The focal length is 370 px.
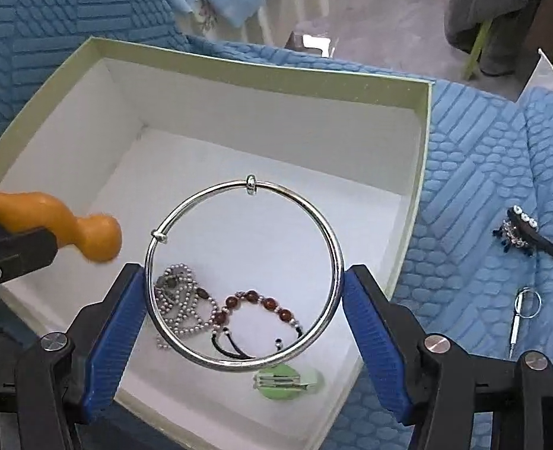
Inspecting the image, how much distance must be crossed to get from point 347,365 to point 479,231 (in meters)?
0.129

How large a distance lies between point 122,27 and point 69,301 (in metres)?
0.242

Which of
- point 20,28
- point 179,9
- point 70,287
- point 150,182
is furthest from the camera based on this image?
point 179,9

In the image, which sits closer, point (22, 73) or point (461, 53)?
point (22, 73)

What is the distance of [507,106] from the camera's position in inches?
10.61

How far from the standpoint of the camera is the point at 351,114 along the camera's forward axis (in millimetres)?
188

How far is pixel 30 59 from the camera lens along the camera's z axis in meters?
0.202

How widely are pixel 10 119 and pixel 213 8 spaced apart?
12.54 inches

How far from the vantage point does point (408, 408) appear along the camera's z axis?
0.221 feet

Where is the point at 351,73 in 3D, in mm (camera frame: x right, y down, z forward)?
(38, -72, 162)

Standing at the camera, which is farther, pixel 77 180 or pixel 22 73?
pixel 77 180

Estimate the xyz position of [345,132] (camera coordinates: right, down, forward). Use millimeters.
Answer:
(41, -53, 206)

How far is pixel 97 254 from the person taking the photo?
0.175 metres

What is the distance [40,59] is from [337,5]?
1069 mm

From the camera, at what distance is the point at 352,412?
0.196m

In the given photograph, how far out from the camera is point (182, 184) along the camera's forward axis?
28.2 cm

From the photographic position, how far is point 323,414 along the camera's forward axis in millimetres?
191

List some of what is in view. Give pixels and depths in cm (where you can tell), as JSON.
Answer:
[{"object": "green clip", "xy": [289, 382], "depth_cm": 20.4}, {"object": "red bead bracelet", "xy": [262, 305]}, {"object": "large silver bangle", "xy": [244, 189]}, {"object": "open green box", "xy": [256, 70], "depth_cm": 18.0}, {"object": "silver bead chain", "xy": [179, 302]}]
